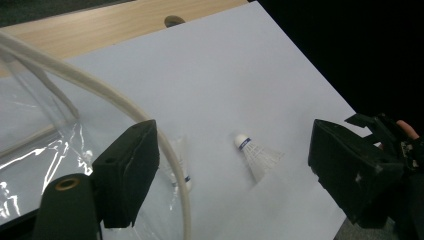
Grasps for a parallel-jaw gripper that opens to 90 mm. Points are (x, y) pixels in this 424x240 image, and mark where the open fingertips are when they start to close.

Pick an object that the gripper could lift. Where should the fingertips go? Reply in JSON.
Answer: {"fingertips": [[250, 180], [260, 142]]}

